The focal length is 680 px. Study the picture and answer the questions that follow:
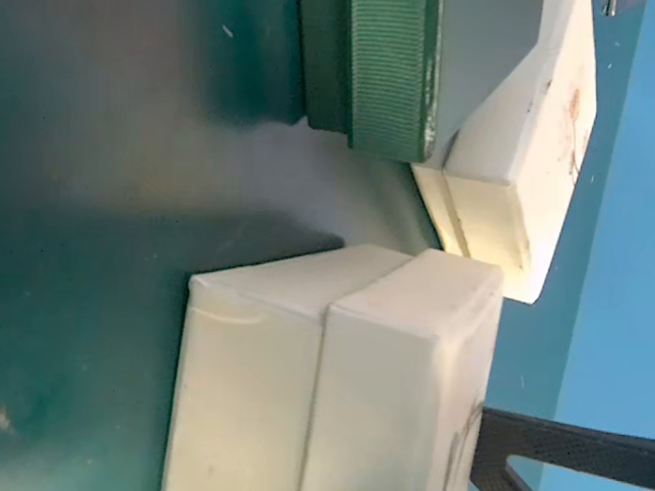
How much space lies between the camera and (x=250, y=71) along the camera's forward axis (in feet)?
0.47

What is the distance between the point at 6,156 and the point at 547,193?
19.2 centimetres

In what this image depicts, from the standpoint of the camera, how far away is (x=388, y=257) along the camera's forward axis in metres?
0.18

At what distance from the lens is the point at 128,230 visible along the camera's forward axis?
0.398 ft

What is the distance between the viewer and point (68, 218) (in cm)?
10.8

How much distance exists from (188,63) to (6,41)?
41 millimetres

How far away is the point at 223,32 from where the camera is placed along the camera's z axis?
0.429 ft

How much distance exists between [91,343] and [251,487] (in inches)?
1.81

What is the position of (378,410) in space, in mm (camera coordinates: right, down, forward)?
(8, 27, 134)

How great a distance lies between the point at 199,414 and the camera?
0.15 m

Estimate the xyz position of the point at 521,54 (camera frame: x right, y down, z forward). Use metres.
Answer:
(0.050, -0.049, 0.192)

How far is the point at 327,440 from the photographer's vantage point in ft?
0.45

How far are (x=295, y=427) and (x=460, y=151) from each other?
113 millimetres

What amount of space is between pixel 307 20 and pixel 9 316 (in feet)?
0.30

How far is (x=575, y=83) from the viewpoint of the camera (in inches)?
9.99

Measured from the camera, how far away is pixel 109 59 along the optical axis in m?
0.11

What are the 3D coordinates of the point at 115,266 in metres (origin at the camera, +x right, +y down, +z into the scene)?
(-0.039, 0.004, 0.121)

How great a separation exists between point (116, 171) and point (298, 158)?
6.1 cm
